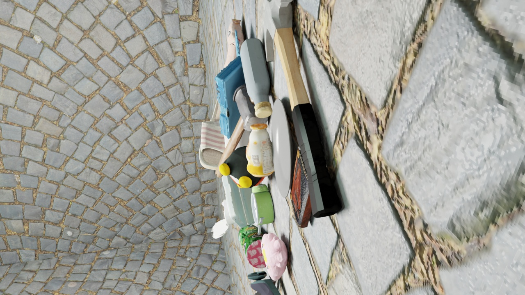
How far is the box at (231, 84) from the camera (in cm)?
93.7
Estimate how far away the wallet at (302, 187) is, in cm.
58.2
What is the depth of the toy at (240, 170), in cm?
88.7
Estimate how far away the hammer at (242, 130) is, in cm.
93.0
